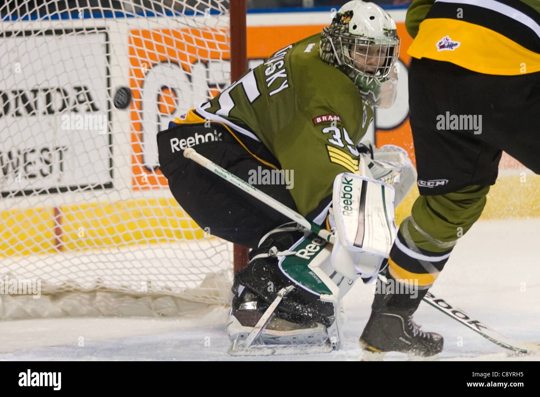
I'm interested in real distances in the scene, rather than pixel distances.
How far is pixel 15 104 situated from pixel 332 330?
2.88m

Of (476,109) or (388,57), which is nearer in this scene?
(476,109)

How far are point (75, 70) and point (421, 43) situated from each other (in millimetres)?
3287

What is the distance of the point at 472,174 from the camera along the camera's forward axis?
3.57 metres

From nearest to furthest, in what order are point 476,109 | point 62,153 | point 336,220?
point 476,109 → point 336,220 → point 62,153

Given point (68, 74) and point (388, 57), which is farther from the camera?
point (68, 74)

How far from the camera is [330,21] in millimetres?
7729

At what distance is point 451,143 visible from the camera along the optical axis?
11.5 ft

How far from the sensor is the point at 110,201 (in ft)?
21.5

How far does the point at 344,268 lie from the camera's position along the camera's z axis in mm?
4074

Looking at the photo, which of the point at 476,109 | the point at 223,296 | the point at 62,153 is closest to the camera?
the point at 476,109

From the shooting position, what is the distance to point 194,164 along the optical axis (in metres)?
4.93

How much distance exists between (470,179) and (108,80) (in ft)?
10.7

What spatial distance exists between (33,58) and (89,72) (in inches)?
10.9

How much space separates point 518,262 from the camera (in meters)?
6.30

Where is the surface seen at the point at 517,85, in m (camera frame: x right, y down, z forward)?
(0.57, -0.26, 3.19)

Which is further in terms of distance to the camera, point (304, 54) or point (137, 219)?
point (137, 219)

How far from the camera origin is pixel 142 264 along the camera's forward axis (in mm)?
6075

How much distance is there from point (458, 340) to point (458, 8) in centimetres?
145

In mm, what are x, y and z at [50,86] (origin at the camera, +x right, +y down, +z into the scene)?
(-1039, -527, 6536)

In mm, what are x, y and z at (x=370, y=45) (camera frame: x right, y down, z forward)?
(324, -492, 4453)

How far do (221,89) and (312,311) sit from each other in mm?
2116

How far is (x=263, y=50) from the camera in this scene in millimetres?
7706
